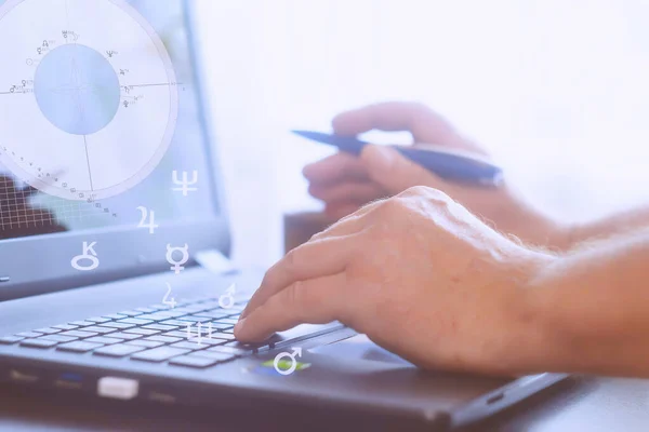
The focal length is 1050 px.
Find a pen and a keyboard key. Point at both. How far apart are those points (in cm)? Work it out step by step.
Pen: pixel (425, 158), depth ≈ 65.0 cm
Keyboard key: pixel (159, 354), depth ≈ 43.9 cm
Difference in the image plane ≈ 16.2 cm
Depth difference = 65.0 - 43.9 = 21.1 cm
Distance = √(difference in the image plane² + depth difference²) = √(16.2² + 21.1²) = 26.6 cm
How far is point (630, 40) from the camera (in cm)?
76.4
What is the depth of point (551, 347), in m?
0.430
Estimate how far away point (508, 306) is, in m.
0.438
